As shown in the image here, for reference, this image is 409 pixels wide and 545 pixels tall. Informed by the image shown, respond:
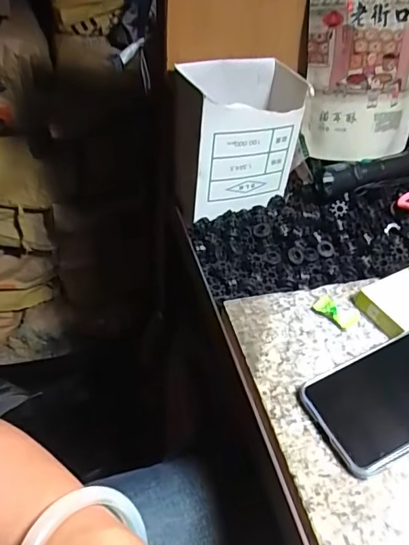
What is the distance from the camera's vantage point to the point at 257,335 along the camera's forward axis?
396mm

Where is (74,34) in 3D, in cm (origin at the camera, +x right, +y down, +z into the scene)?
(-25.9, -47.1, 90.6)

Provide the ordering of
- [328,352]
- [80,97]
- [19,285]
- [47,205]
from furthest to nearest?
1. [19,285]
2. [47,205]
3. [80,97]
4. [328,352]

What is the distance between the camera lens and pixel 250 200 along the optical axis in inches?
20.97

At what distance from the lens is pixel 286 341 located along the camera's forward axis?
393 mm

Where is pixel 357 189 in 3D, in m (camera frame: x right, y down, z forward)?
(0.175, -0.094, 0.524)

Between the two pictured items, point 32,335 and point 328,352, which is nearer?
point 328,352

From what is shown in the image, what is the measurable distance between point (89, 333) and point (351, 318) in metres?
0.991

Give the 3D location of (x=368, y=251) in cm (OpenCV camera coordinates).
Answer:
(17.3, -2.2, 48.6)

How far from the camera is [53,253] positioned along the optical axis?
3.927ft

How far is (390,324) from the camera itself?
0.403 metres

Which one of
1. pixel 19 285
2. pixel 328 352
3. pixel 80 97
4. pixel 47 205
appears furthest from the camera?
pixel 19 285

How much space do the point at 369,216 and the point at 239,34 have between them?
24.1 cm

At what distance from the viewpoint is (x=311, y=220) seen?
1.696 ft

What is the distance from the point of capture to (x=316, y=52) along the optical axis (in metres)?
0.506

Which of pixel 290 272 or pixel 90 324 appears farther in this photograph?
pixel 90 324

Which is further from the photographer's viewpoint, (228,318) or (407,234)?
(407,234)

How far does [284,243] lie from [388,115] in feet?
0.643

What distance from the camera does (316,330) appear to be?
405 mm

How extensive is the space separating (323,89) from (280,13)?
92 millimetres

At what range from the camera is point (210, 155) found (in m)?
0.471

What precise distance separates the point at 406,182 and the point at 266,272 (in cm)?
20.9

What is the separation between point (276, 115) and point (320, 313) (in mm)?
208
